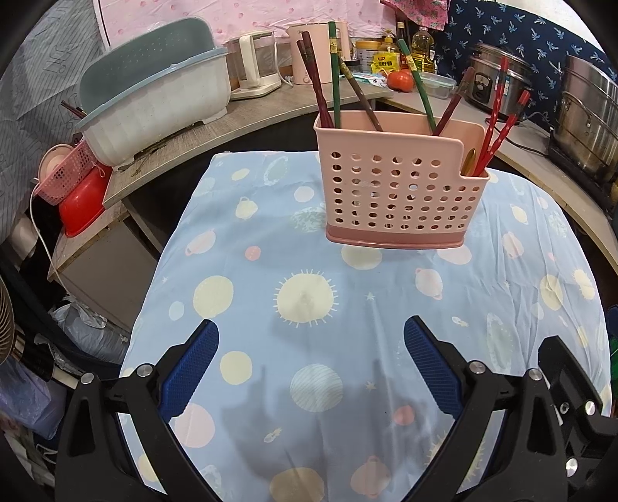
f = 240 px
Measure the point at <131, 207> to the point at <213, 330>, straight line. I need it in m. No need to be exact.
Approximately 0.52 metres.
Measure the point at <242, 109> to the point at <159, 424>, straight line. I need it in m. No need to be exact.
Approximately 0.66 metres.
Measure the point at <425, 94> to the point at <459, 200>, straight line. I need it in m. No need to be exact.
Approximately 0.12 metres.
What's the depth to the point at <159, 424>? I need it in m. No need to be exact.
Approximately 0.04 metres.
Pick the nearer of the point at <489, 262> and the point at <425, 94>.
The point at <425, 94>.
